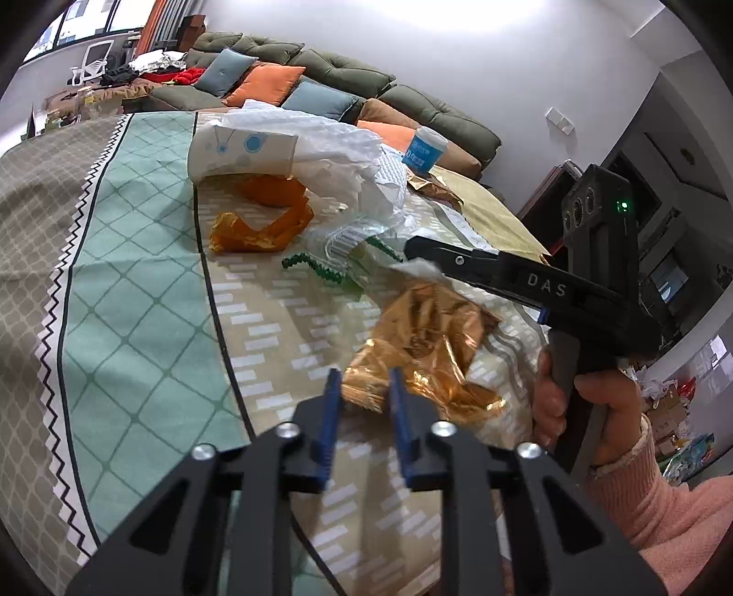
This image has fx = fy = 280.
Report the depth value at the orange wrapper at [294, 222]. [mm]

166 mm

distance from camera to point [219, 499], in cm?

5.4 cm

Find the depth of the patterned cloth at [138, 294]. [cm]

9.4 cm

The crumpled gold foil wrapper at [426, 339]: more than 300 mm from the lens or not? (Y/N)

N

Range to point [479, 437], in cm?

13.5 cm

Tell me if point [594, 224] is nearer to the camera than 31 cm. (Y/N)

Y

